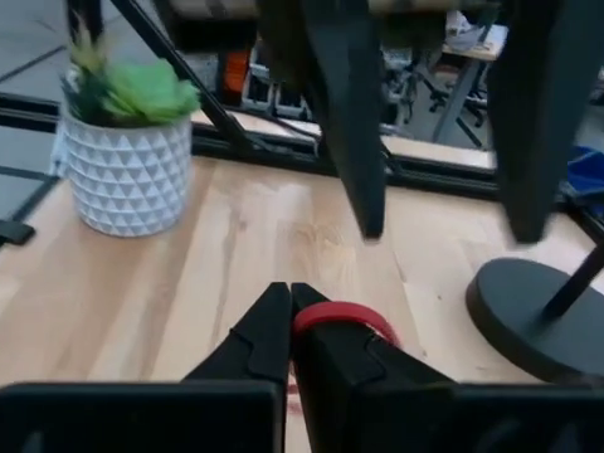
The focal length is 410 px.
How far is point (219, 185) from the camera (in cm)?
54.7
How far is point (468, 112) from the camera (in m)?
3.171
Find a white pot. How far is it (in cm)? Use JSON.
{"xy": [128, 162], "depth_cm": 38.5}
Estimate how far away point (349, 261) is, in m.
0.457
